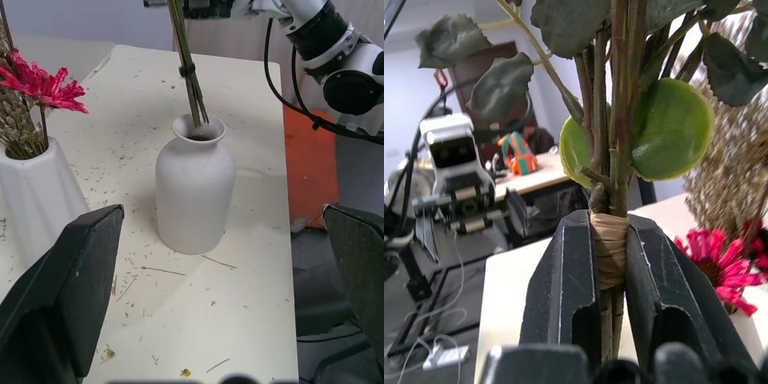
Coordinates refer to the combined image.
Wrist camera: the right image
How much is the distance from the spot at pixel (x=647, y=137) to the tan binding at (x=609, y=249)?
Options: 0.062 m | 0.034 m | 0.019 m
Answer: 0.034 m
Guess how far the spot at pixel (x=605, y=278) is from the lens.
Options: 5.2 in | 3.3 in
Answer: 3.3 in
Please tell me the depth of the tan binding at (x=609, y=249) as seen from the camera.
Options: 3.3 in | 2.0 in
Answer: 3.3 in
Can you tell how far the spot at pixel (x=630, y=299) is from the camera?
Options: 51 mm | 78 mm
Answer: 78 mm
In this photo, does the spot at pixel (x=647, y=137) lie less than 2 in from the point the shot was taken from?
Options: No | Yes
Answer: No
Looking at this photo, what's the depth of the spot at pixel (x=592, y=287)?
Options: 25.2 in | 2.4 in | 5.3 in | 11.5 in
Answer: 2.4 in
